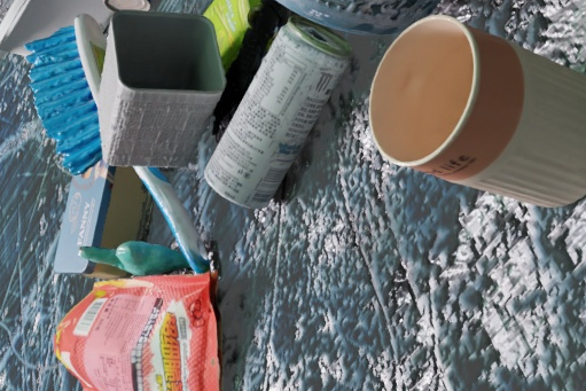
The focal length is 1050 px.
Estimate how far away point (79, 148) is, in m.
0.94
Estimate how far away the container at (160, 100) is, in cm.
90.2
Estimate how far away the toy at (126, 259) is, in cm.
94.2
